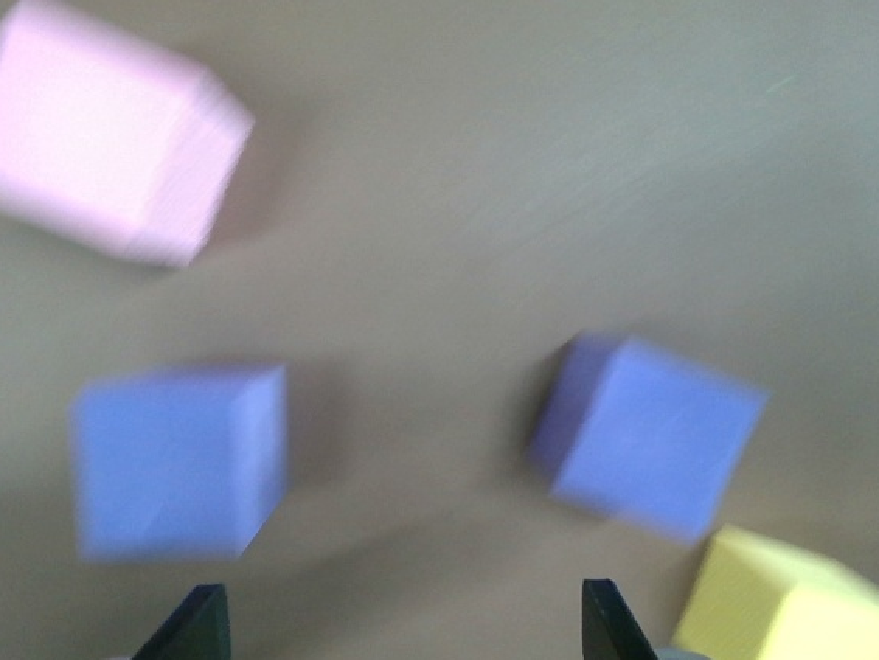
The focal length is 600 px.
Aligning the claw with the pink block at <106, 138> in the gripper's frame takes 4.1 inches to the left and 5.3 inches up.
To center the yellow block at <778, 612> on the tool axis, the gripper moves 5.8 inches to the right and 1.8 inches down.
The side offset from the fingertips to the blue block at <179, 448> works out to 3.4 inches to the left.
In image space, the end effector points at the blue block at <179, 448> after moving up.
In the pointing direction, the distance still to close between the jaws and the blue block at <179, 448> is 2.4 inches.
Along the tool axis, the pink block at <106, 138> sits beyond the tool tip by 2.1 inches.
